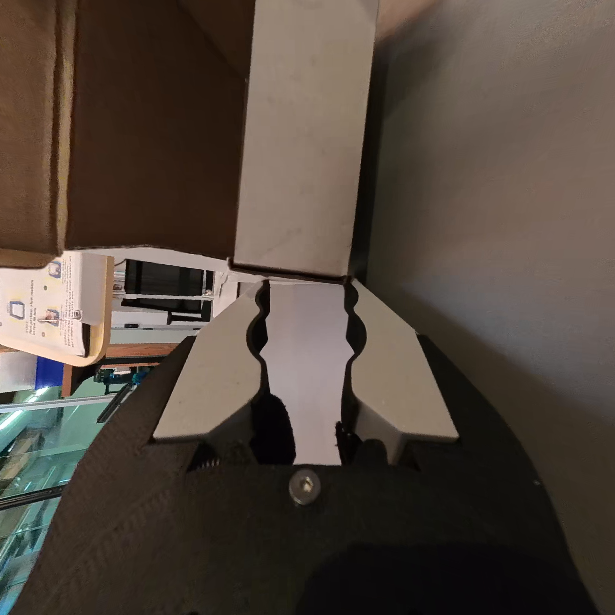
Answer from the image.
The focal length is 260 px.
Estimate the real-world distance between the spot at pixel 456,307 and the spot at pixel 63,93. The 3D distance between the spot at pixel 456,307 and the spot at pixel 63,93 comes to 180 mm.
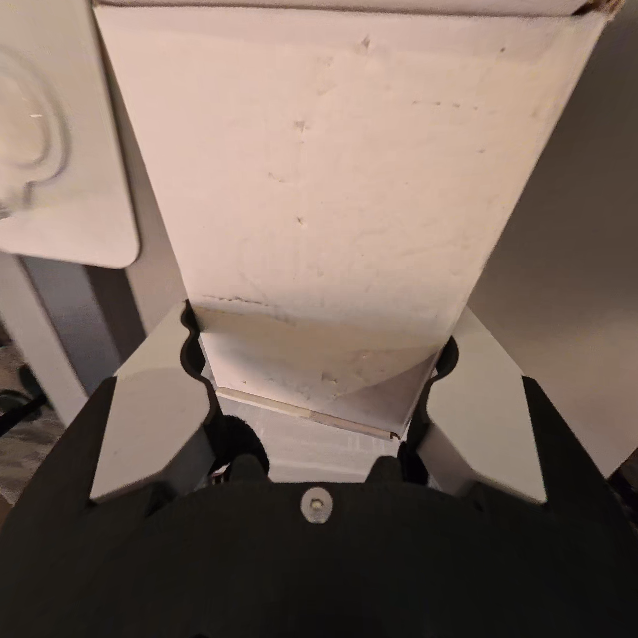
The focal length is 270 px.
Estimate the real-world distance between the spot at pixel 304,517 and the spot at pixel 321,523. The 3D distance between the spot at pixel 304,517 and the spot at pixel 321,523 comes to 3 mm.
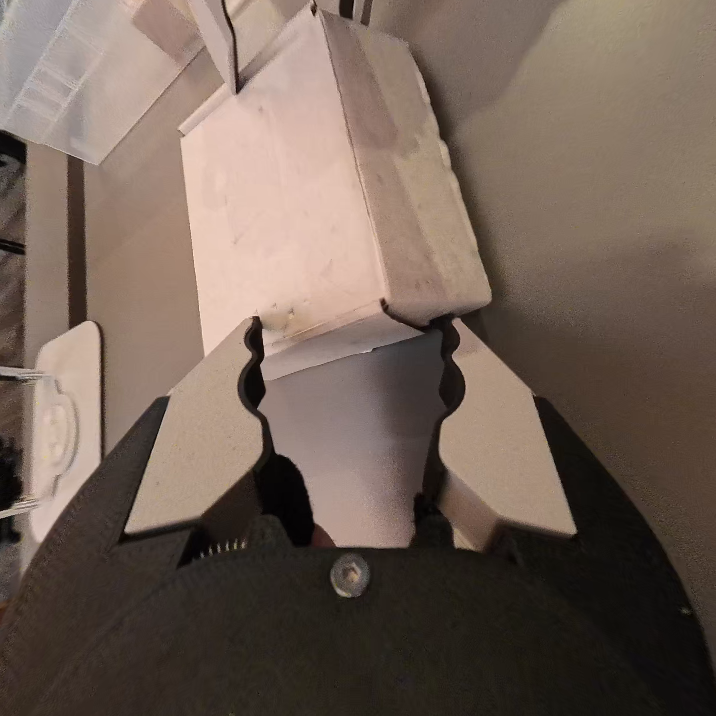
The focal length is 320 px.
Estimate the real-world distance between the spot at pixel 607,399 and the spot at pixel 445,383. The 3D distance between the spot at pixel 607,399 and the spot at pixel 445,383 comes to 70 mm.
